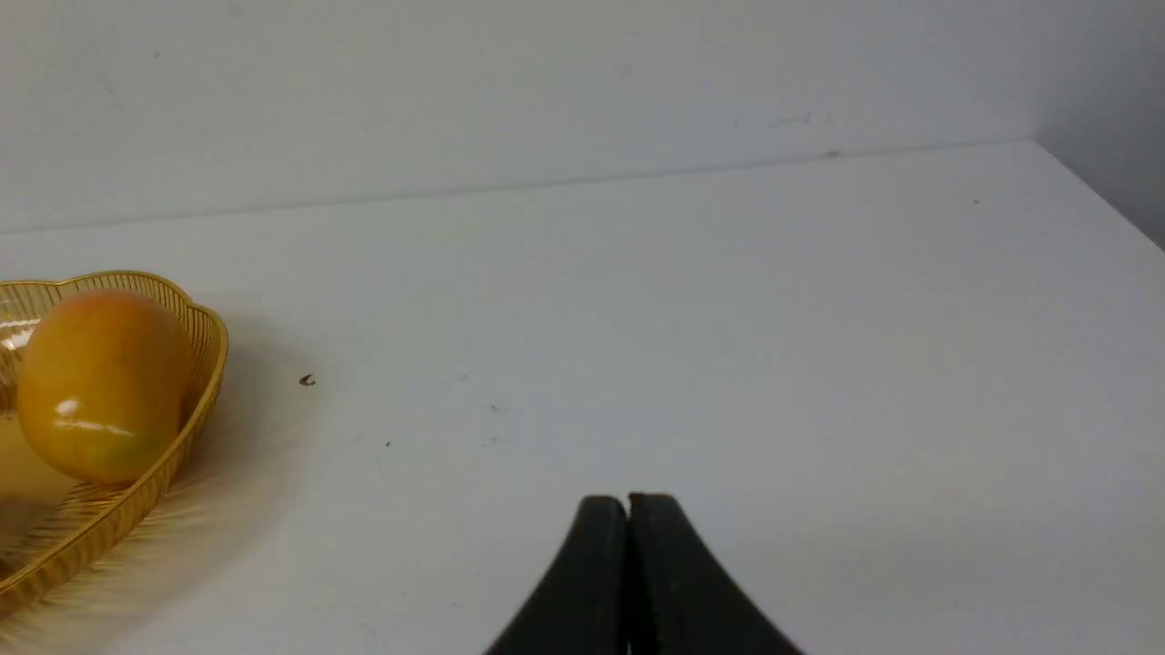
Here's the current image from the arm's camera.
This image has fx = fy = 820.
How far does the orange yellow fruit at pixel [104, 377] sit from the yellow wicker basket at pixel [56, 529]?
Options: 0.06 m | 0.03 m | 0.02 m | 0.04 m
0.06 m
